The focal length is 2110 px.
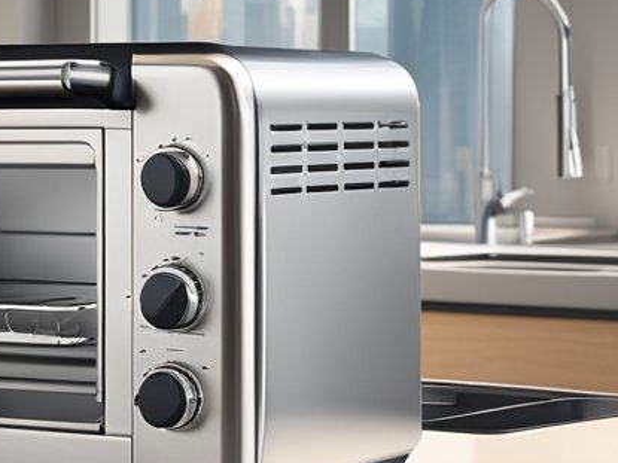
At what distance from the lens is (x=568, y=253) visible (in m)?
3.91

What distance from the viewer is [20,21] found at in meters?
4.95

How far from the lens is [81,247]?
1481mm

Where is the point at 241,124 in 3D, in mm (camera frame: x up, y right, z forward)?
(61, -38, 1200)

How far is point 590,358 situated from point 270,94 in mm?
2143

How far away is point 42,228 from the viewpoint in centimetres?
152

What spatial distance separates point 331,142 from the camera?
1.29 meters

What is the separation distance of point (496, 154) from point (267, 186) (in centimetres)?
327

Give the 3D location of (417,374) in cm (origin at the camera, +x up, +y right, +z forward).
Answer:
(-9, 7, 138)

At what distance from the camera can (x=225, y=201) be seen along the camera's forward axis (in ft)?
3.92

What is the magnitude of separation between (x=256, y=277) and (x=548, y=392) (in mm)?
785

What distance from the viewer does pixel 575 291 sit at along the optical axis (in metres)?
3.30

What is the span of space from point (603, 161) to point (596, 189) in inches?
2.3

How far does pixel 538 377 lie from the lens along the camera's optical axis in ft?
11.0

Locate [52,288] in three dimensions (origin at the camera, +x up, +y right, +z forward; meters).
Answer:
(-0.04, -0.18, 1.46)

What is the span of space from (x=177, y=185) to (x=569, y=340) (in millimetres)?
2189

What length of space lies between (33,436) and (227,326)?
155 millimetres

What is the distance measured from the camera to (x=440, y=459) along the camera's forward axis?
5.01ft
